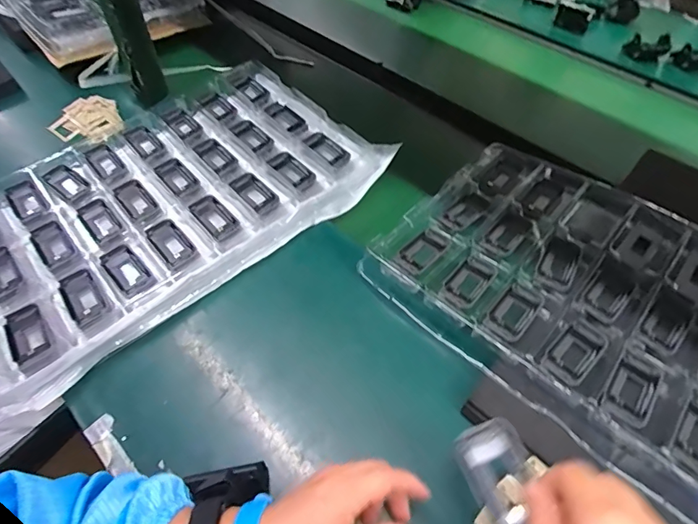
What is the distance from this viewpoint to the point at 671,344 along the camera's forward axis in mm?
448

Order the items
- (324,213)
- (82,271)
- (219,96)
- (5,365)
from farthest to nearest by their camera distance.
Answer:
(219,96), (324,213), (82,271), (5,365)

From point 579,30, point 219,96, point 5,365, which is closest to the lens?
point 5,365

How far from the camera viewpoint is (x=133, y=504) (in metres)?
0.312

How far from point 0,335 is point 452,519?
46.1 centimetres

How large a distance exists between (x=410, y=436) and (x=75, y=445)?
48.4 centimetres

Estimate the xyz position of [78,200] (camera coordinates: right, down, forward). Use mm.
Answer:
(-329, -75, 522)

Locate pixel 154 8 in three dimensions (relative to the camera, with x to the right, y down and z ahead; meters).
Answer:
(-0.327, -0.426, 0.725)

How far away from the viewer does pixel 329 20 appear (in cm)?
104.1

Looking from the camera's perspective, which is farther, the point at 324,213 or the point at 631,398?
the point at 324,213

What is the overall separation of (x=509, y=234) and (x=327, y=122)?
30.0 cm

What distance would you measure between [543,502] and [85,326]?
1.383ft

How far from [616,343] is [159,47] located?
81.3cm

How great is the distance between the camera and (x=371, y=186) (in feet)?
1.957

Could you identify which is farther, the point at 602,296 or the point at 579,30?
the point at 579,30

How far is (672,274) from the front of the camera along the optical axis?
1.612ft

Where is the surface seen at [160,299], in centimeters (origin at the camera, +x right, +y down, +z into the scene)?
(-20.1, 4.0, 46.0)

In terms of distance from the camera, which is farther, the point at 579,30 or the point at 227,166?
the point at 579,30

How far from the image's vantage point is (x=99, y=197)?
0.529 m

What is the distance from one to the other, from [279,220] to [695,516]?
1.584 ft

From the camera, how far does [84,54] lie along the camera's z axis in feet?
2.168

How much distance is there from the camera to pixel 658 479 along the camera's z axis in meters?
0.378

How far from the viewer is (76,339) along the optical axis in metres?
0.421
